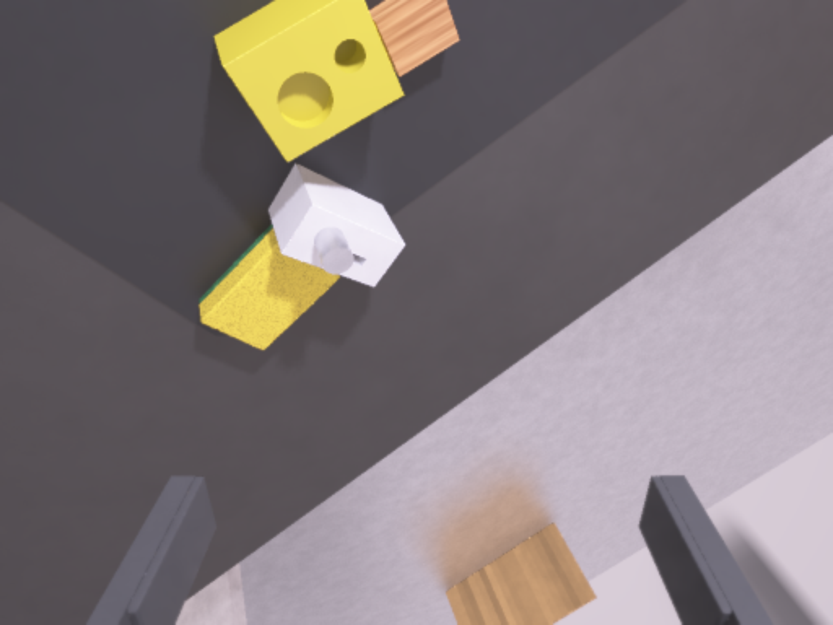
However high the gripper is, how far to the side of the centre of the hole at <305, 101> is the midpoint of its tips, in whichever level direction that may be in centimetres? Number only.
4.8
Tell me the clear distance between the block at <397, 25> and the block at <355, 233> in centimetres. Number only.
9.8
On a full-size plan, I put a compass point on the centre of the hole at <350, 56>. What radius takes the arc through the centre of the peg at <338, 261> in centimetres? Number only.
12.7
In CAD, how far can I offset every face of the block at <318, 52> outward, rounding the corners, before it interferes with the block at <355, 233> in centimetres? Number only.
3.3
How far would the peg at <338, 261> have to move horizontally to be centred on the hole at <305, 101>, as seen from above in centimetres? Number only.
10.1
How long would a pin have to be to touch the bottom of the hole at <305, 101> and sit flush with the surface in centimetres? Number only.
1.1
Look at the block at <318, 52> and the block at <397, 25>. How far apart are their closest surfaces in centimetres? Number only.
0.7
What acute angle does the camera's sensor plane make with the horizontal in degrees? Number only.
47
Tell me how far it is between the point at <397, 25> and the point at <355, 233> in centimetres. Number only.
14.2
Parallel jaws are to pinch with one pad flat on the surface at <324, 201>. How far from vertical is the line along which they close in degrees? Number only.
89
